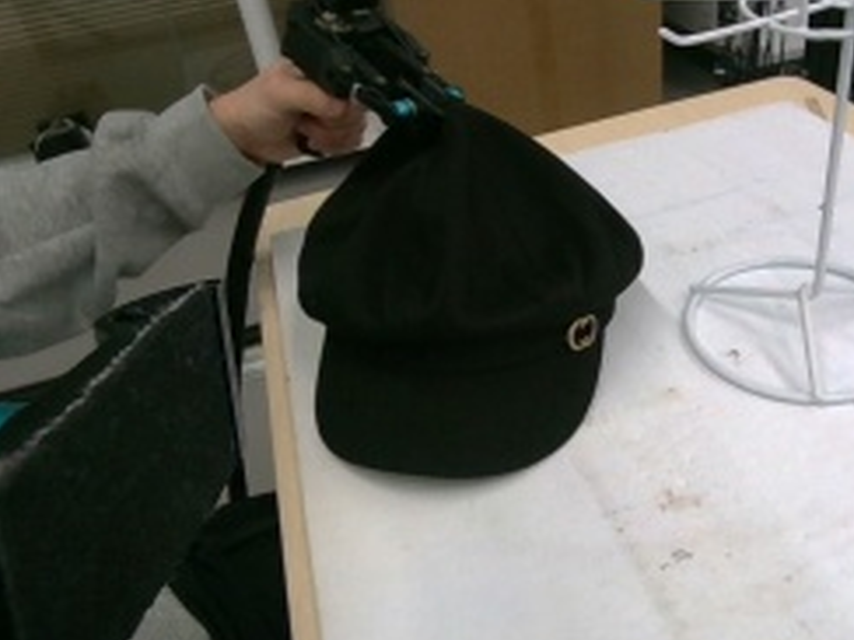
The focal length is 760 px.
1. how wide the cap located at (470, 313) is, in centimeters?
My estimate is 18.6 cm.
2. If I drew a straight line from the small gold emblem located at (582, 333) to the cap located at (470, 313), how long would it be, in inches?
Estimated: 2.7 in.
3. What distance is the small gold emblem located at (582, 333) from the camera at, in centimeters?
I'd estimate 42.7 cm.
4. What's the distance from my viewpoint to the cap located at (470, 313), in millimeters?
397 mm from the camera.
